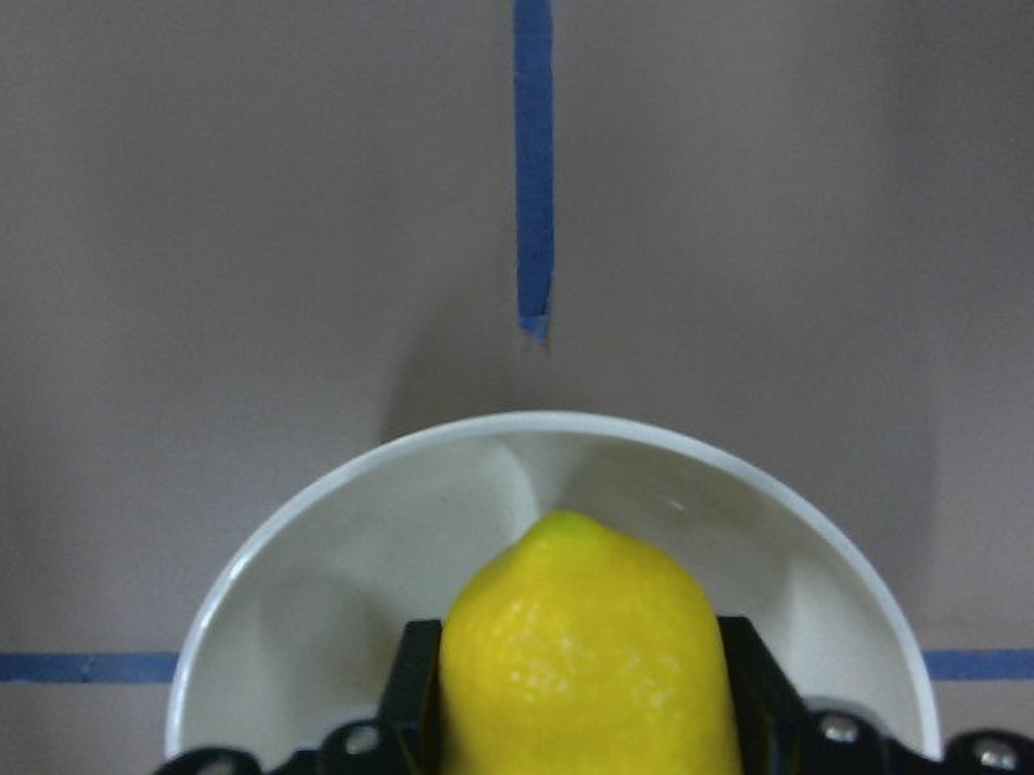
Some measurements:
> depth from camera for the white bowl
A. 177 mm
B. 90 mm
A
